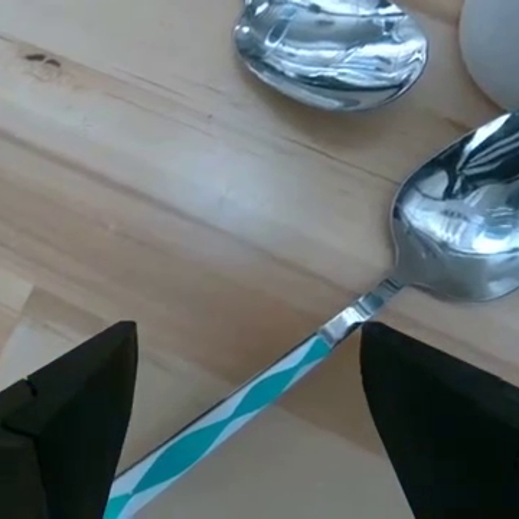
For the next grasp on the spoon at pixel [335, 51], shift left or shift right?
My answer: right.

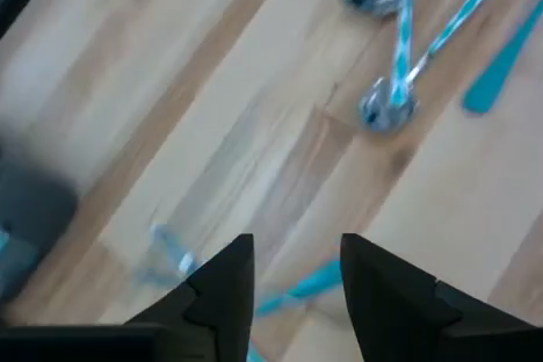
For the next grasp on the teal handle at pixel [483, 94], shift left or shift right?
My answer: right.

